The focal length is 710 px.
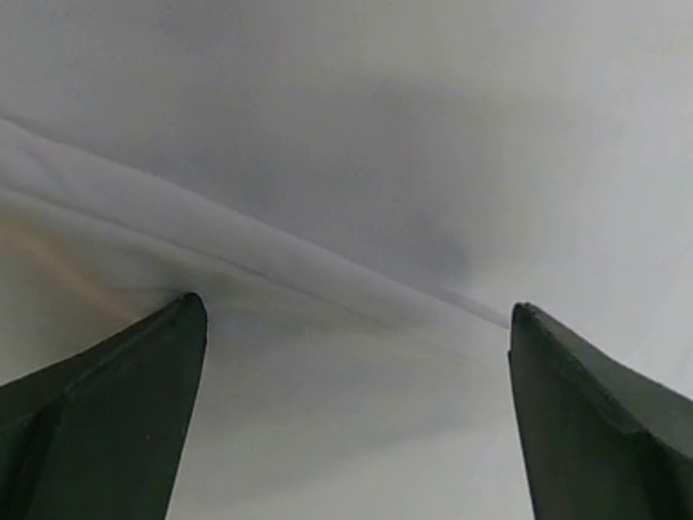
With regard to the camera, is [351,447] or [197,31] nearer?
[197,31]

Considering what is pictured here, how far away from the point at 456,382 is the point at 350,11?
10.5 centimetres

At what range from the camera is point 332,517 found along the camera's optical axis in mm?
200

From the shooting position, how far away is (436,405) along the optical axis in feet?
0.642

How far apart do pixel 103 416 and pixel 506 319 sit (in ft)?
0.389

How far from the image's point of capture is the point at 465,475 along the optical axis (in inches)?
8.43

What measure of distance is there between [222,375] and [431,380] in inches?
2.27

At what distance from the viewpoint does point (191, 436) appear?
0.556ft

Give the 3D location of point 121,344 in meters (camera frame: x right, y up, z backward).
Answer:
(-0.036, -0.014, -0.116)

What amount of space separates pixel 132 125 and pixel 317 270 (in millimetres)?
53

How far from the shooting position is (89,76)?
12.4 centimetres

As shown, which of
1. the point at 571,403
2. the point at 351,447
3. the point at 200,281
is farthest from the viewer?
the point at 351,447

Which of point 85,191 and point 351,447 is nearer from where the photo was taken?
point 85,191

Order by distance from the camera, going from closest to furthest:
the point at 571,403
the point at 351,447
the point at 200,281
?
the point at 571,403 → the point at 200,281 → the point at 351,447

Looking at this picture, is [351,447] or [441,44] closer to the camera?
[441,44]

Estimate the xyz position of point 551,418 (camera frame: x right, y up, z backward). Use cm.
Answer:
(3.3, -2.5, -11.3)

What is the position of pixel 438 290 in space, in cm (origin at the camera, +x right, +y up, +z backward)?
(2.3, -0.8, -17.8)

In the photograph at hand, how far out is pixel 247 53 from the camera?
134mm

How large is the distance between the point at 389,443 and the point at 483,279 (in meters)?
0.053

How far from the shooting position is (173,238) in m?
0.144

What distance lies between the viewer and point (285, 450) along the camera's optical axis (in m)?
0.183

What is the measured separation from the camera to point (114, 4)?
122 mm

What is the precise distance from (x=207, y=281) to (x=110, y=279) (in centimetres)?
2.0
